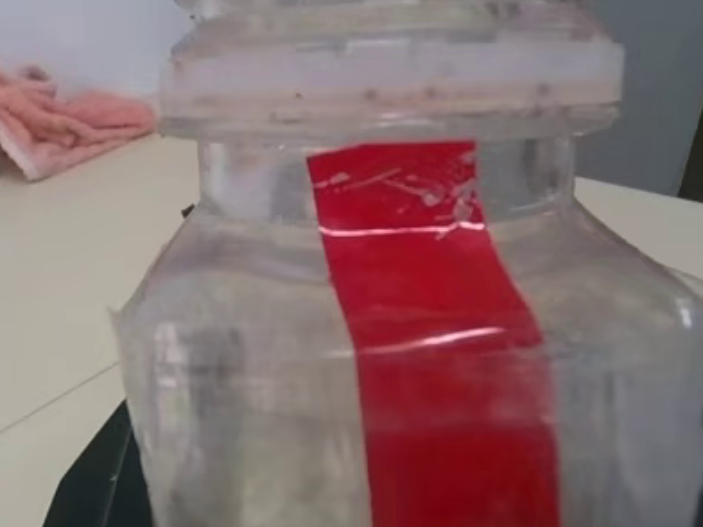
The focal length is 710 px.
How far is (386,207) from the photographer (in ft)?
0.209

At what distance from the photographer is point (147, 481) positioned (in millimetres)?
60

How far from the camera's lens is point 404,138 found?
0.202 ft

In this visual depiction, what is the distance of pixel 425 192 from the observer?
6.3cm

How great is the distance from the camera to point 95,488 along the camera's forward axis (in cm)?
6.7

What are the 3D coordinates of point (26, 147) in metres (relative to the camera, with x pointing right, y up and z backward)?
(-0.272, 0.097, -0.571)

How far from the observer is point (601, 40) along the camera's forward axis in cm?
6.8

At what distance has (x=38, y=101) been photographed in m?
0.596

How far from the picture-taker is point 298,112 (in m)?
0.061

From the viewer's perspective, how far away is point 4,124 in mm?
563

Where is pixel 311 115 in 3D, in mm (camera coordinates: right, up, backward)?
(-4, 13, -61)
